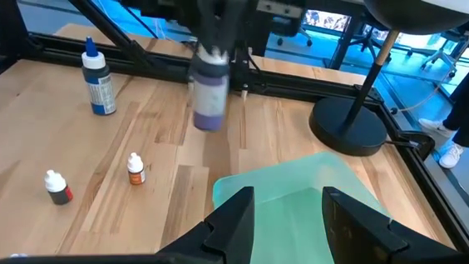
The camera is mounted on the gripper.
Operator: In the picture from the camera on the wrist, what's the up/down difference between the larger blue bottle @ 94,79 and the gripper's direction line?
Robot: 1.7 cm up
Operator: Is the larger blue bottle @ 94,79 still farther away than 70 cm along the line the tool tip is pointing?
Robot: no
Operator: Align with the white cap @ 213,56: left or right?
Robot: left
Operator: Does the TCP fall short of the white cap @ 213,56 after 30 cm along its heading?
Robot: no
Operator: Relative to the claw's center line in the wrist camera, how far up or down is the white cap @ 213,56?
Robot: 5.1 cm up
Operator: Can you see if the larger blue bottle @ 94,79 is left of the fingertips?
Robot: yes
